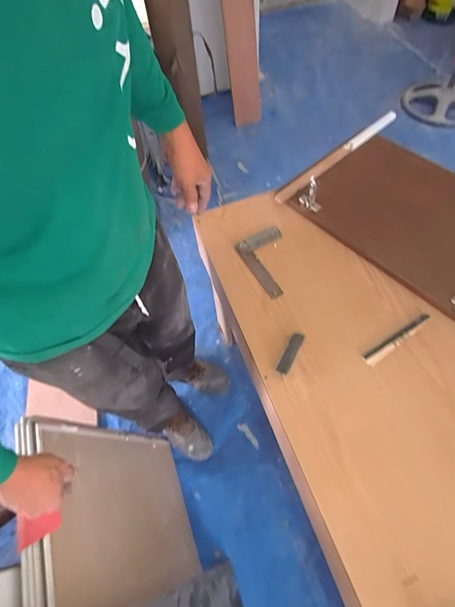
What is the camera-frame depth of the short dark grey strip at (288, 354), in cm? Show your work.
Edge pixels: (300, 333), (280, 374)
Real size across the view ~ 9.7 cm
Apparent size = sqrt((300 - 280)**2 + (374 - 333)**2) = 46 px
Focal length ~ 340 px
Distance from the camera = focal length * real size / apparent size = 340 * 9.7 / 46 = 71.7 cm
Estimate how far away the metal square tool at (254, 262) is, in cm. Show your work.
Edge pixels: (272, 226), (272, 299)
Real size across the view ~ 18.5 cm
Apparent size = 299 - 226 = 73 px
Distance from the camera = focal length * real size / apparent size = 340 * 18.5 / 73 = 86.2 cm
